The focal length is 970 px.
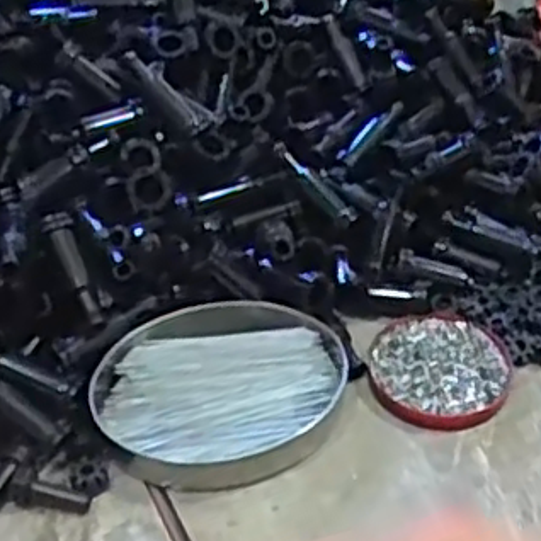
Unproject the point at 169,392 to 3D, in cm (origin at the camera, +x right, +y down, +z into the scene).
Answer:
(-5.4, 6.5, 52.1)

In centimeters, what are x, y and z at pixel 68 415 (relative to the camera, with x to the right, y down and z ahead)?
(-10.2, 7.4, 49.7)

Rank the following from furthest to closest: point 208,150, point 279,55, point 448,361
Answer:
1. point 279,55
2. point 208,150
3. point 448,361

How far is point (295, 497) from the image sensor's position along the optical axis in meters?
0.487

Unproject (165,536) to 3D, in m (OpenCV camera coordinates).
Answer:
(-0.051, 0.130, 0.469)

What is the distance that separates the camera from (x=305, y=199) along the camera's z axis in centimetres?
60.7

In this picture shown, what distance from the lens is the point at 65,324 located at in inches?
20.89

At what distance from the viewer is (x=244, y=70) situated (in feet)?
2.259

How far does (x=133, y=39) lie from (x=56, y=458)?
29.1 cm

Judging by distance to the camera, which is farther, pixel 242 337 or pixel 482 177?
pixel 482 177

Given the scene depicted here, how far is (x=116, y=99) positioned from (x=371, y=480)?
0.295 metres

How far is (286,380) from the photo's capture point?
526 millimetres

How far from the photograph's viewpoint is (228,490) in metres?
0.491

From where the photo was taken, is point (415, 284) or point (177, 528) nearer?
point (177, 528)

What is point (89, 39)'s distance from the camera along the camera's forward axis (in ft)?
2.199

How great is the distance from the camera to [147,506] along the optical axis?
48.2 centimetres

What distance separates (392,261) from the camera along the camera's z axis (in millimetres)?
594

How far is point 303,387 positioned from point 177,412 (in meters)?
0.069

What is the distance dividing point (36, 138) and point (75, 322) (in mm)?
142

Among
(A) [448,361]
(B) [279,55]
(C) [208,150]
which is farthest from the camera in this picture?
(B) [279,55]

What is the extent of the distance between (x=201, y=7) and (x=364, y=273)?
0.231 meters

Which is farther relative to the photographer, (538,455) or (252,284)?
(252,284)

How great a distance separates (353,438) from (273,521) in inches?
2.73
